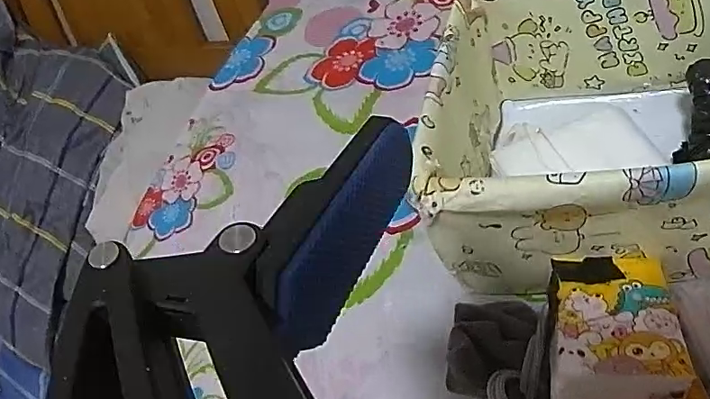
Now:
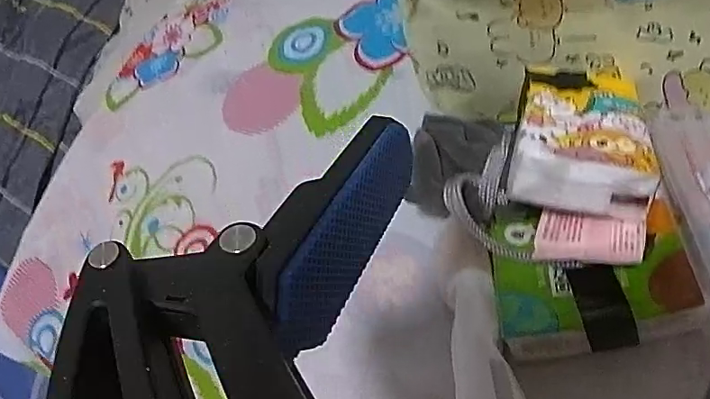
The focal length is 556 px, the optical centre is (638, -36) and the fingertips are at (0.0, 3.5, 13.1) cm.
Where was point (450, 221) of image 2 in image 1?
out of view
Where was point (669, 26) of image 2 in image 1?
[692, 217]
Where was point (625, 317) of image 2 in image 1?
out of view
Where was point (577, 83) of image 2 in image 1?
[604, 274]
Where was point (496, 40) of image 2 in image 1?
[520, 241]
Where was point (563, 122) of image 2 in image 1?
[596, 326]
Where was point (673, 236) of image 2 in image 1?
out of view
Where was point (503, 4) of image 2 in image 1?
[525, 216]
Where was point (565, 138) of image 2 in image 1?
[601, 346]
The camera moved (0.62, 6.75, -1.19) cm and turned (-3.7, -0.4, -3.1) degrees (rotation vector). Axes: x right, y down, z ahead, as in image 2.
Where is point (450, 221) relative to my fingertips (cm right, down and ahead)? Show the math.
Match in image 1: out of view, so can't triangulate
Estimated depth ≈ 19.2 cm
Right of the camera ≈ -7.3 cm
Down from the camera ≈ 10.0 cm
From the fingertips = (right, down, depth) − fingertips = (-7.3, 10.0, 19.2) − (0.0, 3.5, 13.1) = (-7.3, 6.5, 6.1) cm
Would closing now pinch that exact spot? no
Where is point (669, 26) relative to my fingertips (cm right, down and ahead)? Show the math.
Match in image 1: (692, 217)
Lens distortion: too large to triangulate
Estimated depth ≈ 23.6 cm
Right of the camera = (x − centre x) × depth / focal length = (669 − 638) × 23.6 / 556 = 1.3 cm
Down from the camera = (y − centre y) × depth / focal length = (26 − (-36)) × 23.6 / 556 = 2.6 cm
From the fingertips = (right, down, depth) − fingertips = (1.3, 2.6, 23.6) − (0.0, 3.5, 13.1) = (1.3, -0.9, 10.5) cm
Would closing now pinch that exact spot? no
